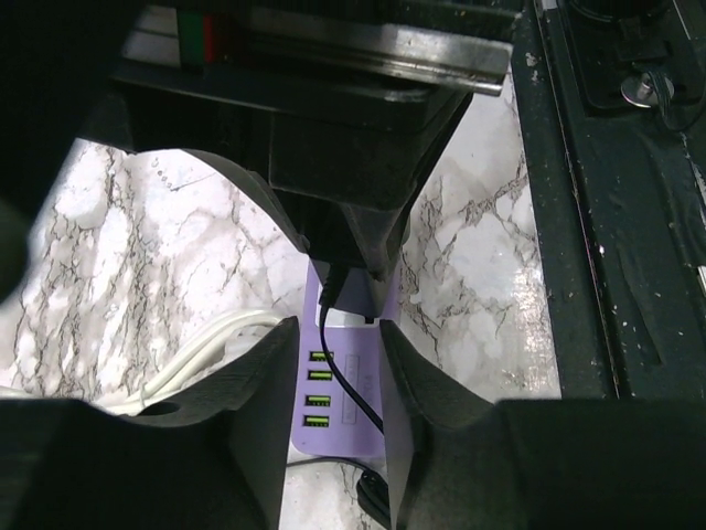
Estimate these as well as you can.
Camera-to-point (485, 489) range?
The camera is 3.8 cm from point (485, 489).
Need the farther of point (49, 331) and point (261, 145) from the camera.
Point (49, 331), it's more distant.
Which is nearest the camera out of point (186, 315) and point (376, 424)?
Going with point (376, 424).
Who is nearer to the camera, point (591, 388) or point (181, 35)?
I'd say point (181, 35).
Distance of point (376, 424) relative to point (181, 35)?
The distance is about 17.9 cm.
